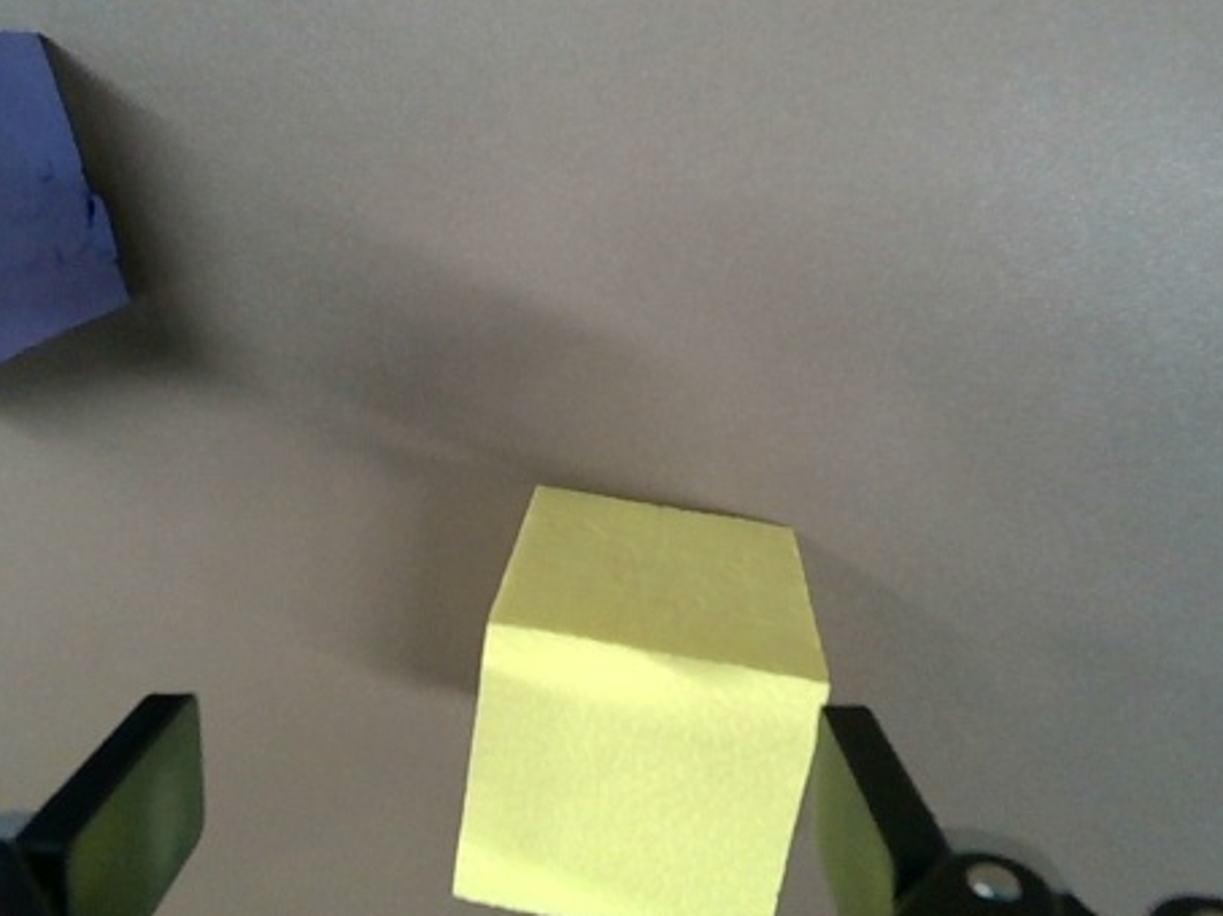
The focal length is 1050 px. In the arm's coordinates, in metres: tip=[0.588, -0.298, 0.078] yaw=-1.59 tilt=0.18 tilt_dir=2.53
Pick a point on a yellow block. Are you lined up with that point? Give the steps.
Yellow block: pixel (654, 690)
Spot straight below the gripper: (528, 690)
Error right in the picture ≈ 0.023 m
Error up in the picture ≈ 0.001 m
Picture right, in the arm's axes = (cos(yaw), sin(yaw)) = (cos(-1.59), sin(-1.59)) = (-0.019, -1.000)
Picture up, in the arm's axes = (-sin(yaw), cos(yaw)) = (1.000, -0.019)
Move = error right × picture right + error up × picture up = 0.023 × (-0.019, -1.000) + 0.001 × (1.000, -0.019) = (0.001, -0.023) m
Target = tip + move = (0.588, -0.298) + (0.001, -0.023) = (0.589, -0.321) m
Distance to move = √(0.001² + (-0.023)²) = 0.023 m
Lined up (within 0.02 m)? 0.023 ≥ 0.02, so no
